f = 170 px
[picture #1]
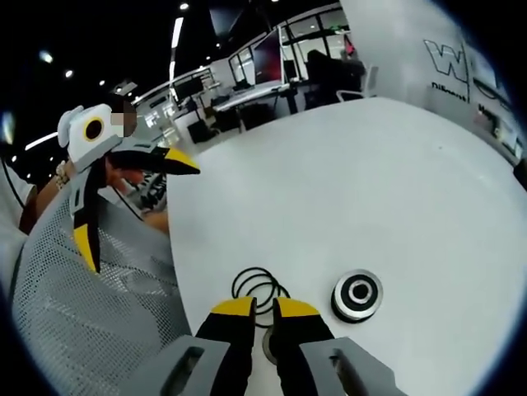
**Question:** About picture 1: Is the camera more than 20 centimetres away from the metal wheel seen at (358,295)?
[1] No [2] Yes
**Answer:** 1

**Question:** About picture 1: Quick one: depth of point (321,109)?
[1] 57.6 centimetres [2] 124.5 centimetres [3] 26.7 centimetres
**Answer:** 1

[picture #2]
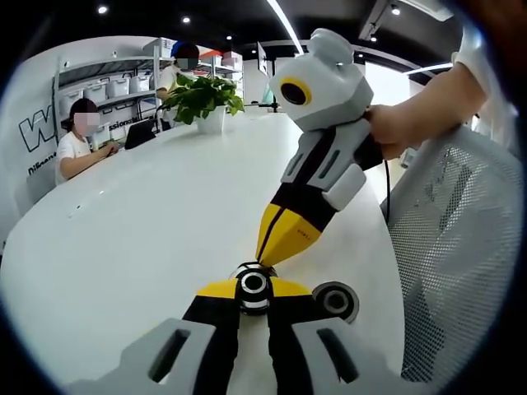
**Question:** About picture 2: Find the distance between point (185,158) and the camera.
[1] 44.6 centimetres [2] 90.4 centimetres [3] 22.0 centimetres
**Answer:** 1

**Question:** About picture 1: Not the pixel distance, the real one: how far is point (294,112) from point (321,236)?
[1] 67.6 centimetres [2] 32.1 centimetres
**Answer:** 1

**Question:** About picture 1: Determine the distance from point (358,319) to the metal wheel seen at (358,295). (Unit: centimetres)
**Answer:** 2.2 centimetres

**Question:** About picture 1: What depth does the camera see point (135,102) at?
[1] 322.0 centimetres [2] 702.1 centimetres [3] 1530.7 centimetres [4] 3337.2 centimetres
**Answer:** 1

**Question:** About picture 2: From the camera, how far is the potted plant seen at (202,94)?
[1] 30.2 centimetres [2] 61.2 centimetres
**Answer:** 2

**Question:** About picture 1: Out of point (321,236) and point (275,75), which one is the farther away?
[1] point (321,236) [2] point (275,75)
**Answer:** 2

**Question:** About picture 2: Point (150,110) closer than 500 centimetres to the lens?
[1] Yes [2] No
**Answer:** 1

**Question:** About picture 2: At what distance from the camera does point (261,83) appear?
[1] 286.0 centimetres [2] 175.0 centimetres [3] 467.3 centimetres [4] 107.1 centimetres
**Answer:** 3

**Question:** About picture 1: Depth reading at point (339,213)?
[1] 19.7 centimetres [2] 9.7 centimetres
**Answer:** 1

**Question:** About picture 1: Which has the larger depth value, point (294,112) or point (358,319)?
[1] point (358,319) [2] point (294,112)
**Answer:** 2

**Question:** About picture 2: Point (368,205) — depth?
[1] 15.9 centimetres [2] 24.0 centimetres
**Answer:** 2

